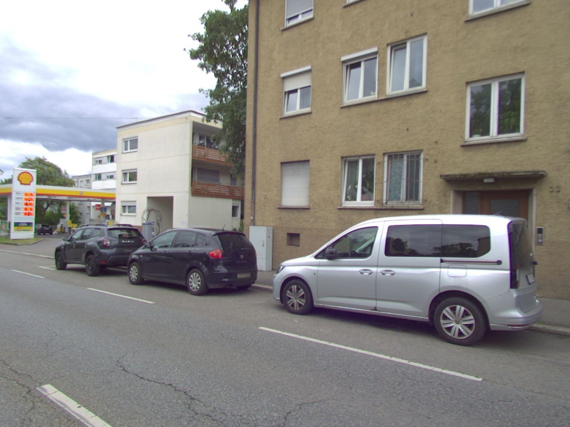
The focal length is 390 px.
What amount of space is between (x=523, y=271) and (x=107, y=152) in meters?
66.6

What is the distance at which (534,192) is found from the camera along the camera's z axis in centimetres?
862

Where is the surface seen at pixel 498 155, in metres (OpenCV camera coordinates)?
(4.69, -1.25, 8.84)

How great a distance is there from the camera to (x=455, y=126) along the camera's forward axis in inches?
371

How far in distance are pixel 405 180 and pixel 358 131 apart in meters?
1.89

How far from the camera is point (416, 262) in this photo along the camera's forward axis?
5767 millimetres

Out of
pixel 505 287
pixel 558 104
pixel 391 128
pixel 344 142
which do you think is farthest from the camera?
pixel 344 142

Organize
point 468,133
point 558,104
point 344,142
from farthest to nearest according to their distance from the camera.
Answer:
point 344,142 → point 468,133 → point 558,104

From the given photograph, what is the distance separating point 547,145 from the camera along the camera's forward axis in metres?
8.30

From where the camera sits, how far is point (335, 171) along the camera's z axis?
37.5 ft

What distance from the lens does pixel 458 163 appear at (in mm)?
9340

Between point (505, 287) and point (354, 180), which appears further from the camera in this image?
point (354, 180)

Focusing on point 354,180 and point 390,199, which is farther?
point 354,180

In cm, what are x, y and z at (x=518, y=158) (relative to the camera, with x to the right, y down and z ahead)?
(497, -113, 858)

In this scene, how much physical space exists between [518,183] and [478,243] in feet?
13.5

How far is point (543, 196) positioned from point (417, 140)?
9.75 ft

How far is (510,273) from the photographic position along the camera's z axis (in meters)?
5.10

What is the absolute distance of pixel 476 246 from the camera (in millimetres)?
5411

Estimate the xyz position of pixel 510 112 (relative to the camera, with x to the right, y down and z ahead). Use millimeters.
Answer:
(5052, -2204, 9026)

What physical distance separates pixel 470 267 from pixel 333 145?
677 cm

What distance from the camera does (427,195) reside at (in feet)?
32.1

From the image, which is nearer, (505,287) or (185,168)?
(505,287)

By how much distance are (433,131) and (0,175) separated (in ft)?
254
